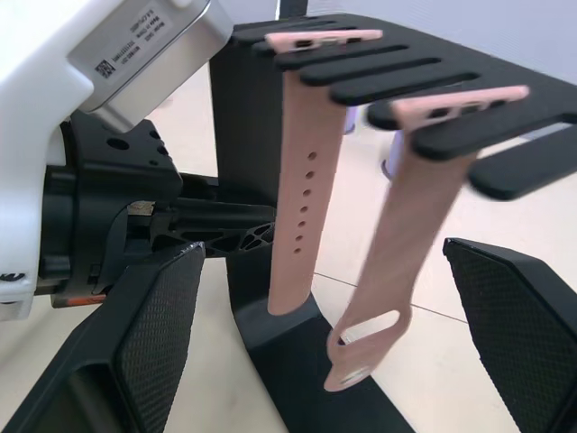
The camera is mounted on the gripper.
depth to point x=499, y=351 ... 7.7 centimeters
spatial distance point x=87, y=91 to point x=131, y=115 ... 1.2 centimeters
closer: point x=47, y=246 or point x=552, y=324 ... point x=552, y=324
